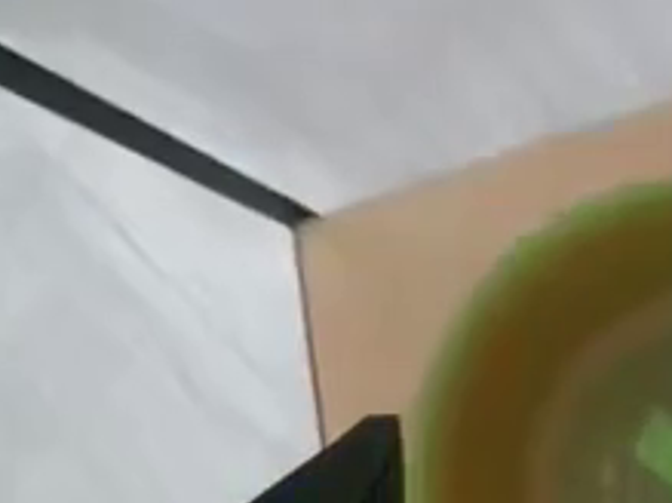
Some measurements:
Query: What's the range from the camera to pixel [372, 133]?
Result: Measured from the camera, pixel [372, 133] is 36.4 cm away.
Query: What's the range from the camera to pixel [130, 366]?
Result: Measured from the camera, pixel [130, 366] is 39.0 cm away.
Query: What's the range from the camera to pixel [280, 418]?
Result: Measured from the camera, pixel [280, 418] is 35.1 cm away.
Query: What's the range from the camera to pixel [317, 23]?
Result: Measured from the camera, pixel [317, 23] is 39.2 cm away.
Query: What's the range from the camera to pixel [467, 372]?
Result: Measured from the camera, pixel [467, 372] is 19.4 cm away.
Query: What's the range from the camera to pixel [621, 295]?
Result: Measured from the camera, pixel [621, 295] is 19.7 cm away.
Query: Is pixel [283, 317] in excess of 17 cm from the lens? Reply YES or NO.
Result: YES
